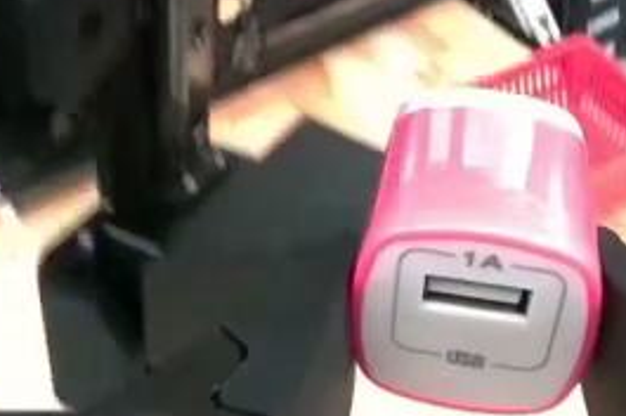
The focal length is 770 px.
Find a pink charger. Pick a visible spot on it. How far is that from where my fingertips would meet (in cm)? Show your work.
Where the fingertips would meet: at (458, 264), depth ≈ 11.0 cm
Pink charger: at (478, 273), depth ≈ 9.1 cm
Ahead = object depth - fingertip depth = 9.1 - 11.0 = -1.9 cm
Right of the fingertips ≈ 0.1 cm
Down from the fingertips ≈ -0.2 cm
Total distance = √(ahead² + right² + down²) = √((-1.9)² + 0.1² + (-0.2)²) = 1.9 cm
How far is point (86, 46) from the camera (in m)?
0.125
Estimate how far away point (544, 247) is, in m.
0.089
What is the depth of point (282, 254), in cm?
14.2
